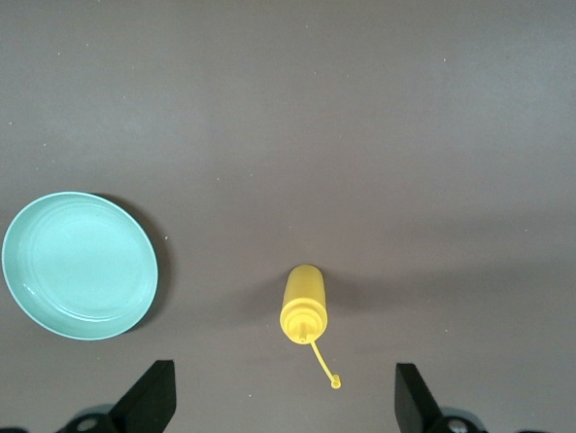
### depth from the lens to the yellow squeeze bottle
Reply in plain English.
Its depth is about 361mm.

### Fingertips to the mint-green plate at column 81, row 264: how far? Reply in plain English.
450mm in a straight line.

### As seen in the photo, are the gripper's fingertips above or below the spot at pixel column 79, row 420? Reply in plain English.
The gripper's fingertips appear above the spot at pixel column 79, row 420 in the photo.

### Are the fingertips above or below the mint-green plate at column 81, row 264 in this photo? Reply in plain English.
In the photo, the fingertips are below the mint-green plate at column 81, row 264.

